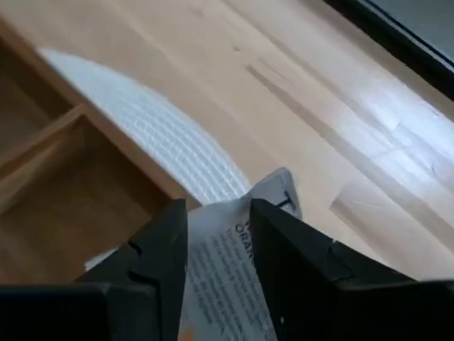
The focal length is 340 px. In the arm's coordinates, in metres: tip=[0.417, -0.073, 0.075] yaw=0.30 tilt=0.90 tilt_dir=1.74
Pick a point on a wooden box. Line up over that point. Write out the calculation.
Wooden box: pixel (28, 180)
Where the gripper would land: (225, 211)
Offset right in the picture ≈ -0.079 m
Offset up in the picture ≈ 0.029 m
Picture right, in the arm's axes = (cos(yaw), sin(yaw)) = (cos(0.30), sin(0.30)) = (0.955, 0.296)
Picture up, in the arm's axes = (-sin(yaw), cos(yaw)) = (-0.296, 0.955)
Move = offset right × picture right + offset up × picture up = -0.079 × (0.955, 0.296) + 0.029 × (-0.296, 0.955) = (-0.084, 0.004) m
Target = tip + move = (0.417, -0.073) + (-0.084, 0.004) = (0.333, -0.069) m
Distance to move = √((-0.084)² + 0.004²) = 0.084 m
Lined up to begin with (within 0.02 m)? 0.084 ≥ 0.02, so no
